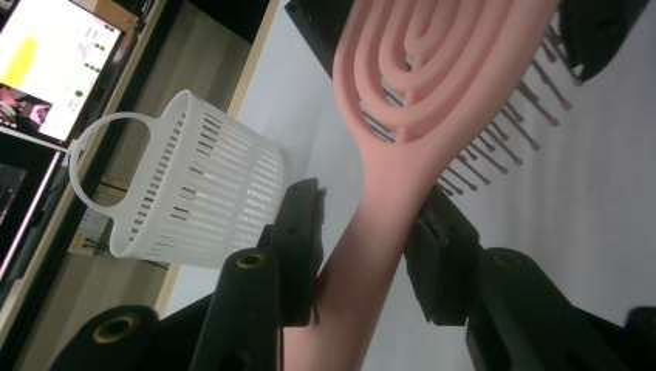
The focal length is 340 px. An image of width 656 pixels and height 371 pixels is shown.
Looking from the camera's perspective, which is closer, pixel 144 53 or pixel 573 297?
pixel 573 297

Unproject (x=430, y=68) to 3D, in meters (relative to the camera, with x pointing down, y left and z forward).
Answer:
(-0.029, -0.026, 0.084)

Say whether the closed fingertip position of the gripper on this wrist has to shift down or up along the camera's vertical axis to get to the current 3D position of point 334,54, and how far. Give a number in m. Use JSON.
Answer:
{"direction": "up", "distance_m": 0.053}

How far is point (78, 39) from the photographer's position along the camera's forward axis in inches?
57.35

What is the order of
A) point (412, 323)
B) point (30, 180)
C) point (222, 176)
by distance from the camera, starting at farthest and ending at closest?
1. point (30, 180)
2. point (222, 176)
3. point (412, 323)

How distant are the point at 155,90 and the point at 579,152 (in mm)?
1536

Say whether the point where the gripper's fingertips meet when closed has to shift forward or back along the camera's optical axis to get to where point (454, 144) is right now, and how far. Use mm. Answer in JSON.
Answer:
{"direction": "back", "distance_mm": 36}

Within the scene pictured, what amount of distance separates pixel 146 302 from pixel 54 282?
1.029 feet

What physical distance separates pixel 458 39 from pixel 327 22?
1.95 inches

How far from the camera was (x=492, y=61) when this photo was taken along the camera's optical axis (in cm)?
7.0

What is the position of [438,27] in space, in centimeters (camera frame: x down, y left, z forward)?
(-4.1, -2.8, 8.6)

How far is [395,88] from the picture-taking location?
94 millimetres

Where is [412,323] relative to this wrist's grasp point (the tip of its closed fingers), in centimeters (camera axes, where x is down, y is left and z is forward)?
(6.0, -3.1, 5.0)

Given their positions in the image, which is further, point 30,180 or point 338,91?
point 30,180

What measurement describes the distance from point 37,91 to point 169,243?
1631mm

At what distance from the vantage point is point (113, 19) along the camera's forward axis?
1548 mm

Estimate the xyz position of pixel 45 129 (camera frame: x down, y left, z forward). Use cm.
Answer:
(-23.8, 119.0, 139.9)

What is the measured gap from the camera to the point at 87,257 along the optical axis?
3.959ft

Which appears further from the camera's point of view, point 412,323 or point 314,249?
point 412,323

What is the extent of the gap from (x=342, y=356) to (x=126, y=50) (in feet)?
6.240

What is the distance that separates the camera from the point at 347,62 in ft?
0.366

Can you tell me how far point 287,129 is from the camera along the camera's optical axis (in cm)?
32.2

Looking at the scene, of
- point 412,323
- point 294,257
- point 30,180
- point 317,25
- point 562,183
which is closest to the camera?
point 294,257

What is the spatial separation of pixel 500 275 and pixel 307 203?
0.050m

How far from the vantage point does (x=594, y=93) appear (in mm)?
143

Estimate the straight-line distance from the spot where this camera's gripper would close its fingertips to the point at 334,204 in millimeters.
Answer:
121

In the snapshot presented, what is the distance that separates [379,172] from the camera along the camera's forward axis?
9.1 cm
